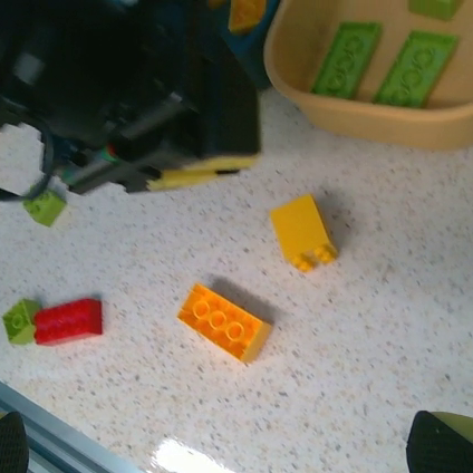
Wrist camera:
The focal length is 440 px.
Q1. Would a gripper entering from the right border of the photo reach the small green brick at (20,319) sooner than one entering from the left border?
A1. no

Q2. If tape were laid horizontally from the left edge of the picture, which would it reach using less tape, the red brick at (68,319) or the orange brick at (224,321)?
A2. the red brick

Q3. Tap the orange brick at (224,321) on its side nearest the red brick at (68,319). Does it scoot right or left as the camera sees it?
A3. right

